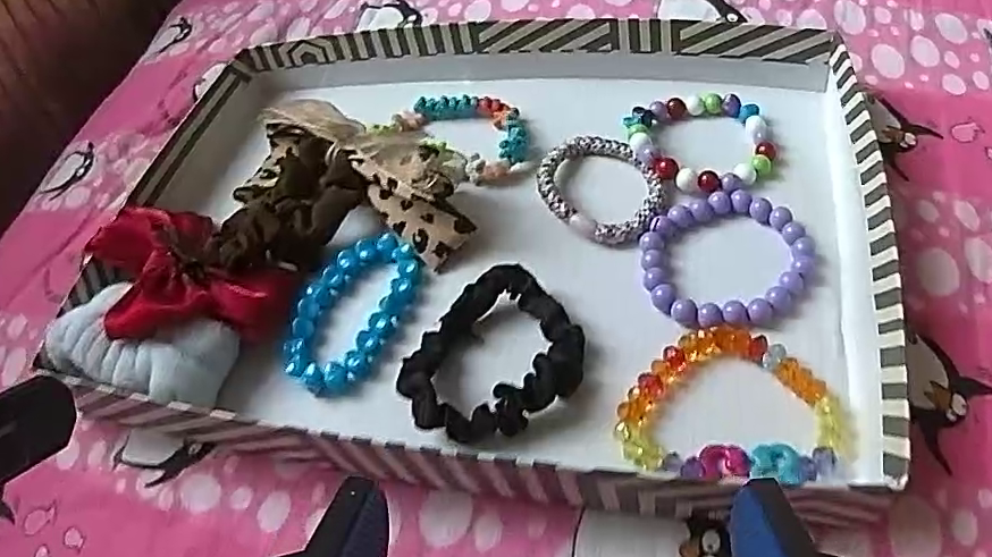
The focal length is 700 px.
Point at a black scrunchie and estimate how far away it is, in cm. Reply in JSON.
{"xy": [557, 368], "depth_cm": 23.2}
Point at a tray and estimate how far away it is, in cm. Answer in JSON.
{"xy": [571, 75], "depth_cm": 34.3}
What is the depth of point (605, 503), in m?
0.202
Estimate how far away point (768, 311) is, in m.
0.240
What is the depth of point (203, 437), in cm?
23.6
